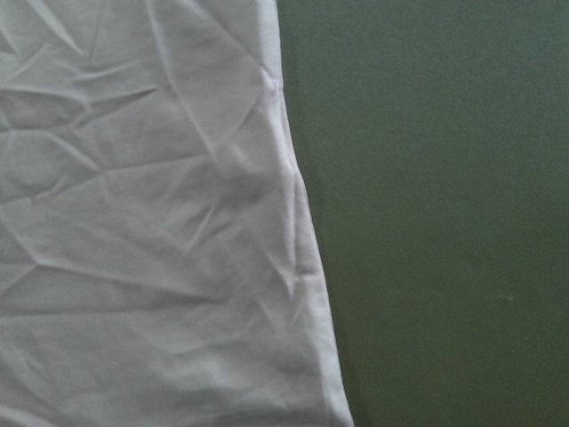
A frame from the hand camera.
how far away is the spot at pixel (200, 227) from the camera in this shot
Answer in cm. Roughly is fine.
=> I'd estimate 14 cm.
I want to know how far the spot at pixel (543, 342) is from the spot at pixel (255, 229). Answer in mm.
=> That's roughly 105 mm.
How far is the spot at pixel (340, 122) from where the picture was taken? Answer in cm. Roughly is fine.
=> About 14 cm.
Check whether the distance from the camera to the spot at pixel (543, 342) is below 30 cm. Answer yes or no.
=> Yes
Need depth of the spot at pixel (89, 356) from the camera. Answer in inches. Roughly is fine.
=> Maybe 6 in.
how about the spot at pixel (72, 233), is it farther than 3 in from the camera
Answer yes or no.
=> Yes
